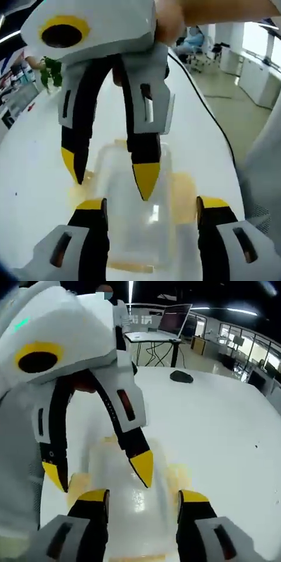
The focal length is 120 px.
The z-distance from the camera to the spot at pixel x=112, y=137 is 29.7 cm.
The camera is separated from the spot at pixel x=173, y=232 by 15.0 cm.
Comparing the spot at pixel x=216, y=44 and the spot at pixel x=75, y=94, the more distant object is the spot at pixel x=216, y=44.
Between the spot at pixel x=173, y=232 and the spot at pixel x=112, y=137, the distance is 24.2 cm.
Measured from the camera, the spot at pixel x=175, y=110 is 33.4 cm away.
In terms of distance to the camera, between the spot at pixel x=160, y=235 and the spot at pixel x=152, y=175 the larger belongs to the spot at pixel x=160, y=235.
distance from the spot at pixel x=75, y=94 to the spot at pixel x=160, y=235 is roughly 21.3 cm
